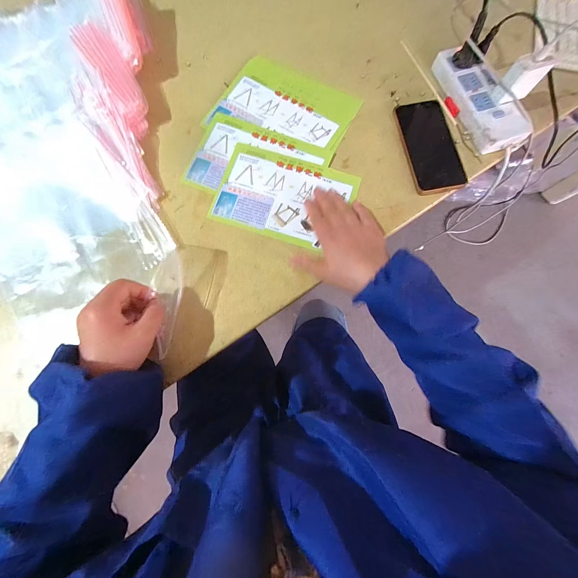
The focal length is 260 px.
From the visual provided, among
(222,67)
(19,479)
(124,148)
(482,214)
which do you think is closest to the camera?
(19,479)

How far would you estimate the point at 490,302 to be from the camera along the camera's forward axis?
110.1cm

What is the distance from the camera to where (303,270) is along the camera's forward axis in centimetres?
36.5

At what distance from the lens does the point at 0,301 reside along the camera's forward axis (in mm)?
362

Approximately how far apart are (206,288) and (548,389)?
1.41 metres

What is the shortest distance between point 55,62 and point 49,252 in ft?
1.03

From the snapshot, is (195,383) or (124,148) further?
(195,383)

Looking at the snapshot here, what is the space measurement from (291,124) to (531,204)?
1236 millimetres

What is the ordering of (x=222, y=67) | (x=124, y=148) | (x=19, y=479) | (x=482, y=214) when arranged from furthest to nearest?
(x=482, y=214), (x=222, y=67), (x=124, y=148), (x=19, y=479)

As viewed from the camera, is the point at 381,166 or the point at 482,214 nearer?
the point at 381,166

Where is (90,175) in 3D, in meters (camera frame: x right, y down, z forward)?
(-0.298, -0.170, 0.389)

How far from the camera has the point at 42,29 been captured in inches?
17.03

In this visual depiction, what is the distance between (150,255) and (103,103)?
0.25m

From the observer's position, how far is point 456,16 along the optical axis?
18.95 inches

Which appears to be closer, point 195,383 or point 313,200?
point 313,200

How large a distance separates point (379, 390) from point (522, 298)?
95.9 cm

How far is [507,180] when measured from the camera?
1037 millimetres

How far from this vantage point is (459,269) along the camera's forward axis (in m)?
1.15

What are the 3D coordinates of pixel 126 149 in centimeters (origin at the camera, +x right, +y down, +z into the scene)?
(-24.5, -21.0, 39.1)

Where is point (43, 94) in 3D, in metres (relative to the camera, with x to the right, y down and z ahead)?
(-0.391, -0.310, 0.412)

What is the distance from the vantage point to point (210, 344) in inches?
13.84

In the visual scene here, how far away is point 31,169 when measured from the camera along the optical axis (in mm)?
388

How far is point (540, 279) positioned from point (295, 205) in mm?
1247
